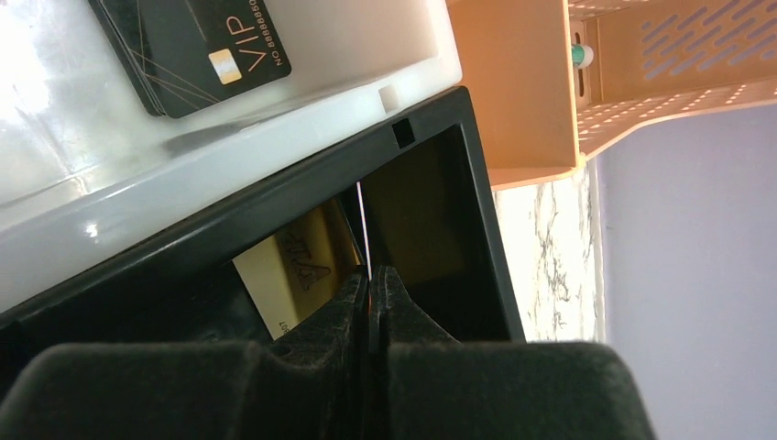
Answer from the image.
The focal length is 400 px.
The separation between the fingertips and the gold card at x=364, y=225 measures 1.3 in.
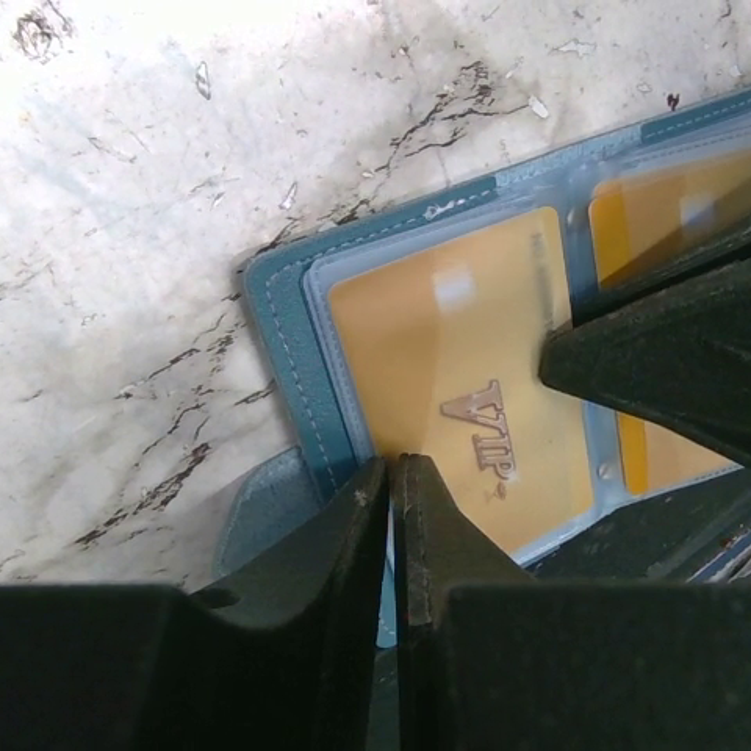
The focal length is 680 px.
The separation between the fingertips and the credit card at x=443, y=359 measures 1.0 in.
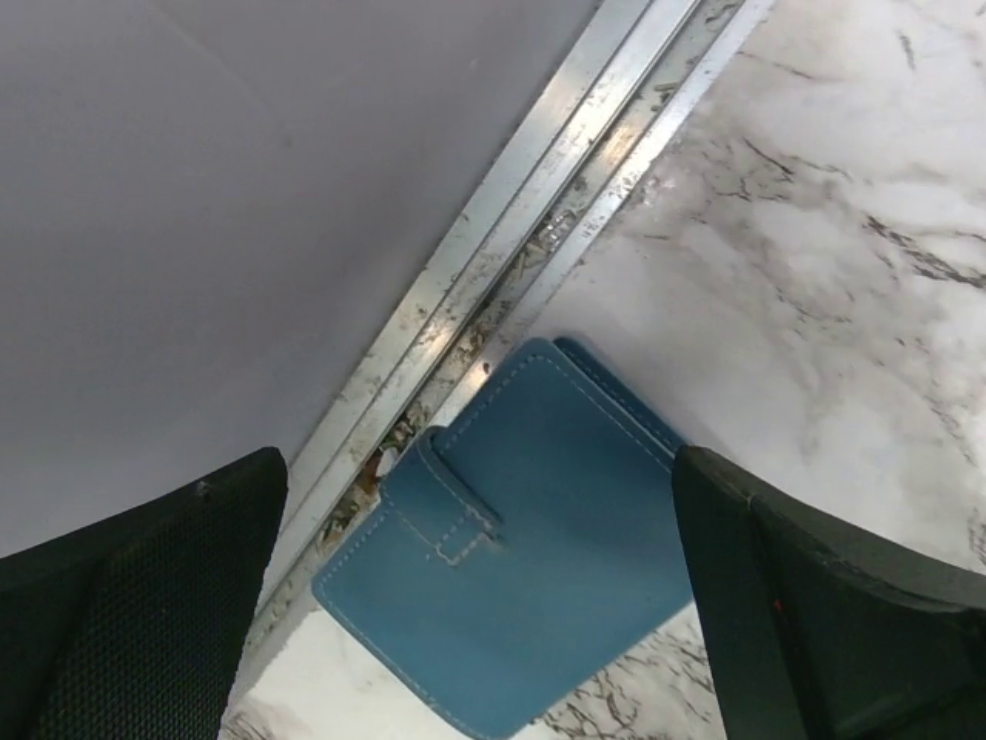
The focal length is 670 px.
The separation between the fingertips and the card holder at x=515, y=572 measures 1.6 in.
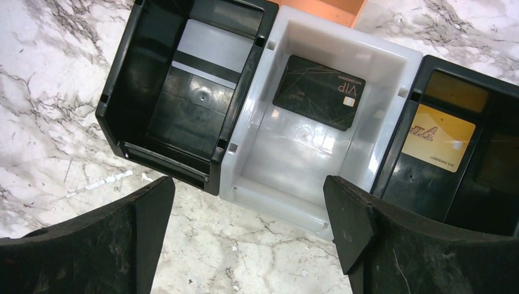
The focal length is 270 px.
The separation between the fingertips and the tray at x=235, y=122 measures 3.2 in.
